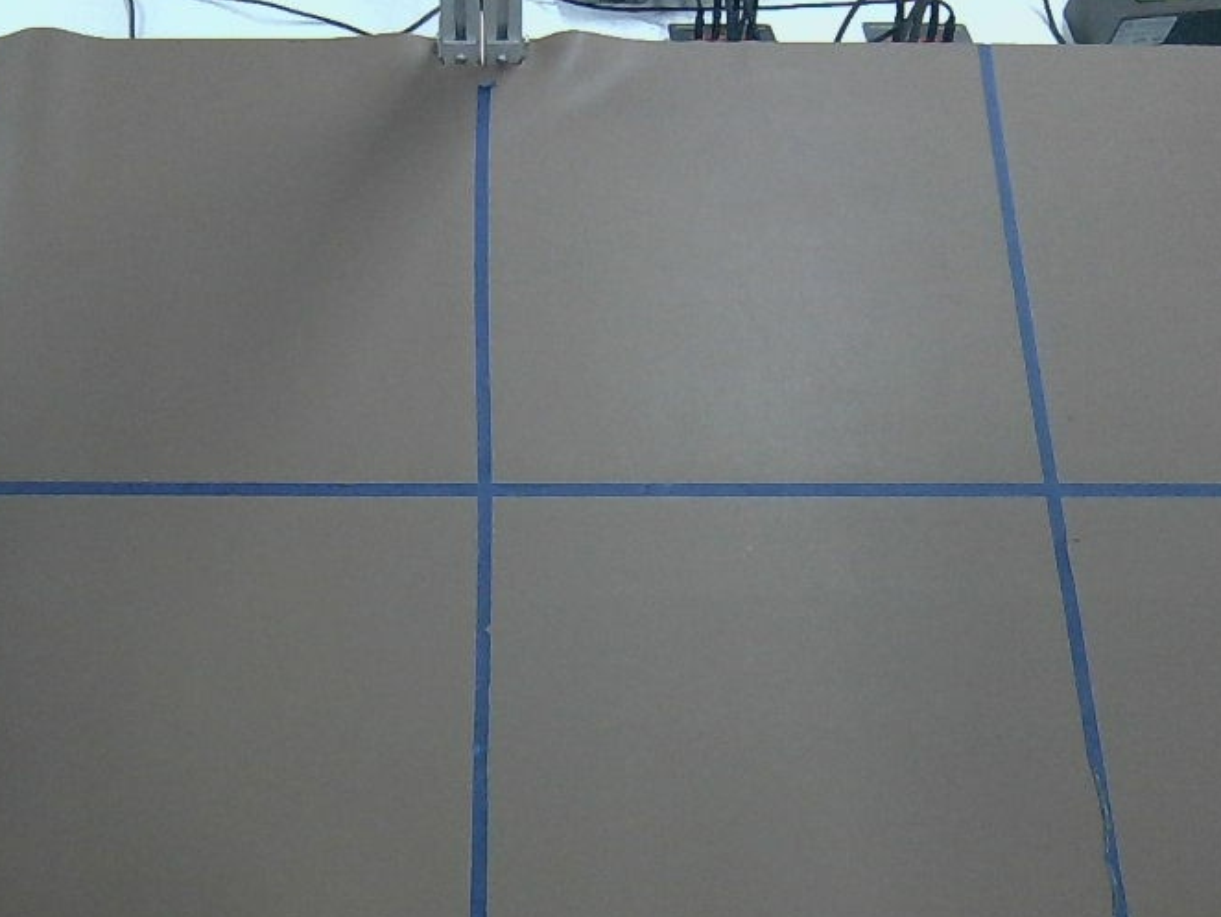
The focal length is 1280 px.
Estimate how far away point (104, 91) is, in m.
1.024
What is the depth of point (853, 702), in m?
0.851
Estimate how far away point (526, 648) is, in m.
0.861
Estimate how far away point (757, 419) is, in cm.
92.7
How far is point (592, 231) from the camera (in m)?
0.982
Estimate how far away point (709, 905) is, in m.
0.798
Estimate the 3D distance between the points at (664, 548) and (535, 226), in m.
0.287
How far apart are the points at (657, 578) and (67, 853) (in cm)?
42.7
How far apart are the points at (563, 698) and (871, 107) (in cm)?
55.9
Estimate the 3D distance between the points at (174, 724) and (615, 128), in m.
0.583
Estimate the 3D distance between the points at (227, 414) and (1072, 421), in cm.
61.4
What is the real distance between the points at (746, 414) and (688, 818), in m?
0.304
